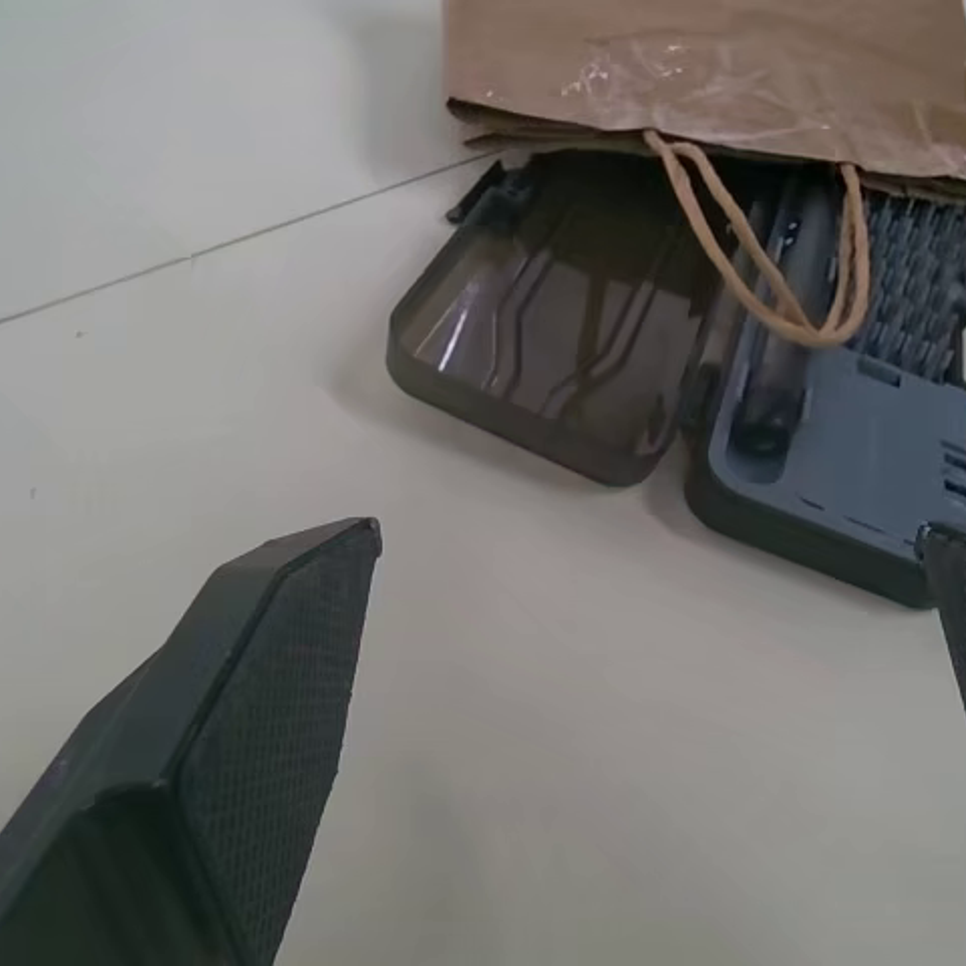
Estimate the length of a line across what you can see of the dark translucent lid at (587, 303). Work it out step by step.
Physical span: about 8.4 cm
Edge pixels: (450, 240), (700, 356)
Span in the image = sqrt((700 - 450)^2 + (356 - 240)^2) = 276 px
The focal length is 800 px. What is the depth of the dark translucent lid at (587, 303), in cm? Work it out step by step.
Depth = focal length * physical span / span in the image = 800 * 8.4 / 276 = 24.3 cm
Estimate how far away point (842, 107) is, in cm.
29.0
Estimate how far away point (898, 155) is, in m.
0.285
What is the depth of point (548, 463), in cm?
21.4
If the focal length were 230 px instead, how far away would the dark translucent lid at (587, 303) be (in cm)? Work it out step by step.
Depth = focal length * physical span / span in the image = 230 * 8.4 / 276 = 7.0 cm
